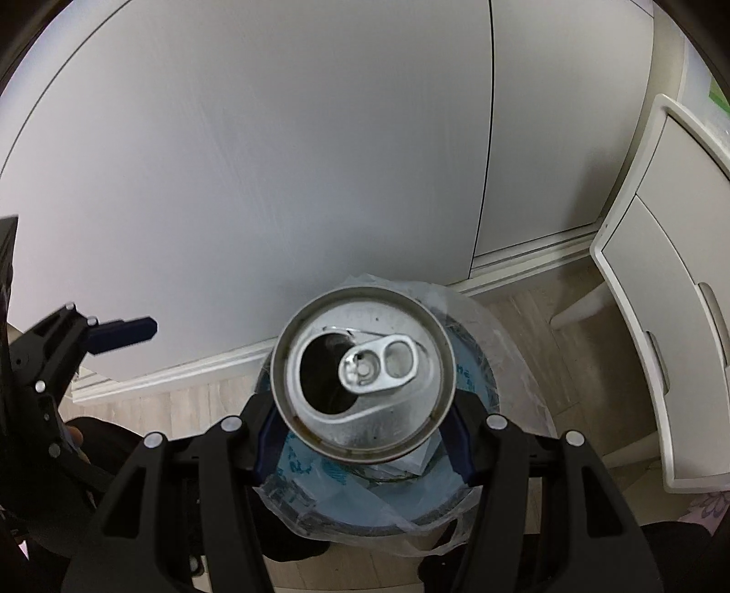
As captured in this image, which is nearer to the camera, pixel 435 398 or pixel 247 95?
pixel 435 398

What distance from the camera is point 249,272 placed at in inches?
13.74

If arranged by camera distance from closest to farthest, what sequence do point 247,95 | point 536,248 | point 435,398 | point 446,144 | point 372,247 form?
point 435,398 → point 247,95 → point 446,144 → point 372,247 → point 536,248

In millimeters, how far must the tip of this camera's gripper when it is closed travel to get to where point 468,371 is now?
166

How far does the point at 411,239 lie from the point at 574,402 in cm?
47.9

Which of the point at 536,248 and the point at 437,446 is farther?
the point at 536,248

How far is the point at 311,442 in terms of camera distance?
7.2 centimetres

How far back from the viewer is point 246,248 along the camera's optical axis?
312 millimetres

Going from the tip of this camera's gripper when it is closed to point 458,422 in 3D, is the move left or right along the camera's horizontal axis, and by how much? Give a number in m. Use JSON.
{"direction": "right", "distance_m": 0.028}

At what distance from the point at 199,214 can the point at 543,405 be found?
1.222 ft

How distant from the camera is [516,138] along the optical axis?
0.878ft

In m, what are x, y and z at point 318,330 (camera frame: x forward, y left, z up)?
(0.084, 0.013, -0.008)

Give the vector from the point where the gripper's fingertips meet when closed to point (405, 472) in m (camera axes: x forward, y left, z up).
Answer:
(0.093, -0.038, -0.119)

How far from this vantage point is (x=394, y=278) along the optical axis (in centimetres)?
44.5

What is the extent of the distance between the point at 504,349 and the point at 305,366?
20.0 centimetres

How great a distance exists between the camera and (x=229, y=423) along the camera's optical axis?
0.074m

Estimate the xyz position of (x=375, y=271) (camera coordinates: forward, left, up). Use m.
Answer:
(0.417, -0.019, 0.047)

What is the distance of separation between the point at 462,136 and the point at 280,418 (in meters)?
0.295

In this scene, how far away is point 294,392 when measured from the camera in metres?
0.076

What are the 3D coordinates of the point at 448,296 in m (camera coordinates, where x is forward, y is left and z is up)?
(0.265, -0.083, 0.006)

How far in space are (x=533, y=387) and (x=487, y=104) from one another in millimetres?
271

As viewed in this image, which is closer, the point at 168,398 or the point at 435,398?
the point at 435,398

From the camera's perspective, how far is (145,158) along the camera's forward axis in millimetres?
169

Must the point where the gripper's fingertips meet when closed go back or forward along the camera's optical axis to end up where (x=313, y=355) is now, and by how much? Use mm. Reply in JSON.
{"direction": "back", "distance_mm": 49}

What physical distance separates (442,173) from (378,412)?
28.8cm

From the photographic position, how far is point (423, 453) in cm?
22.1

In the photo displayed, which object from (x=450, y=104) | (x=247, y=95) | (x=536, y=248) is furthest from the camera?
(x=536, y=248)
